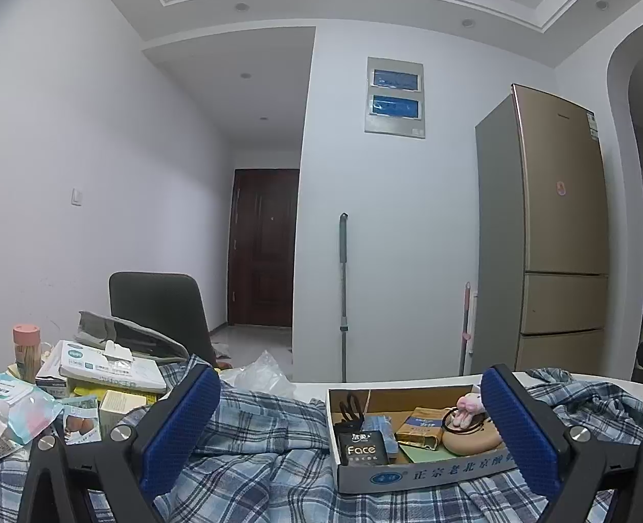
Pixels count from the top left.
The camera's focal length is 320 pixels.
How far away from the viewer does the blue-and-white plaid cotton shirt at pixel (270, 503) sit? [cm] ~22.4 cm
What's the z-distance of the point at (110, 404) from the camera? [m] ~0.265 m
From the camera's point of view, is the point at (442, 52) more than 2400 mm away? nope
